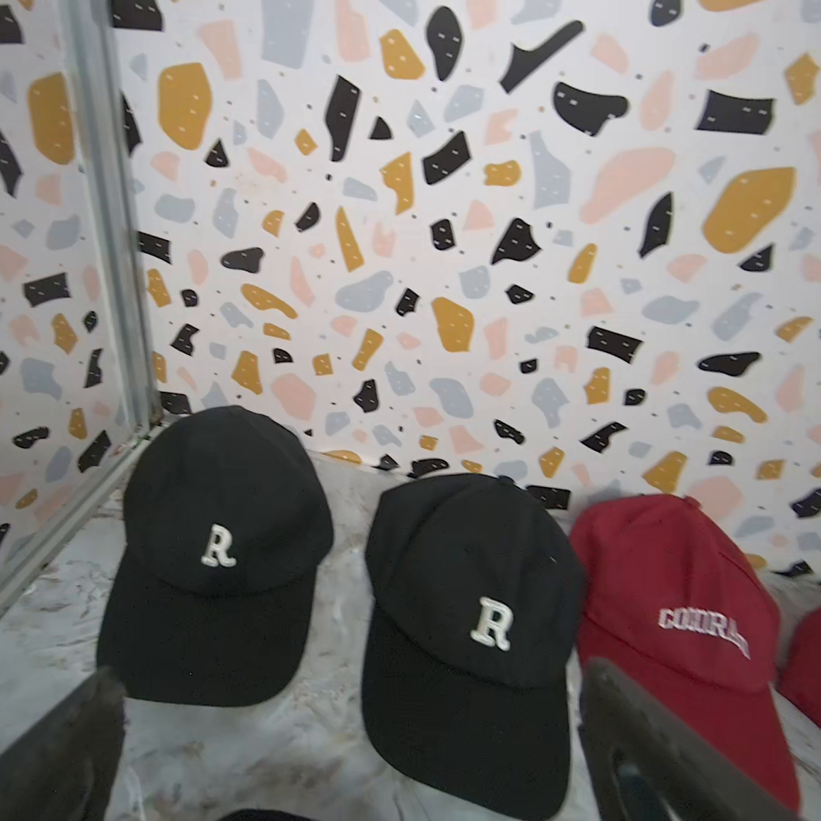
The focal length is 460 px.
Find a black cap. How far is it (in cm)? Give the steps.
Pixel: (226, 508)
Endpoints: (128, 542), (315, 575)
Span in pixels = sqrt((315 - 128)^2 + (575 - 542)^2) = 190 px
True span ≈ 16.8 cm
Distance = focal length * true span / span in pixels = 460 * 16.8 / 190 = 40.7 cm
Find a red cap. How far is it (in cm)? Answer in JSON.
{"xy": [682, 617], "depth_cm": 37.0}
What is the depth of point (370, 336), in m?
0.508
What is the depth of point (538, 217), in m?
0.413
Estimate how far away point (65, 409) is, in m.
0.490
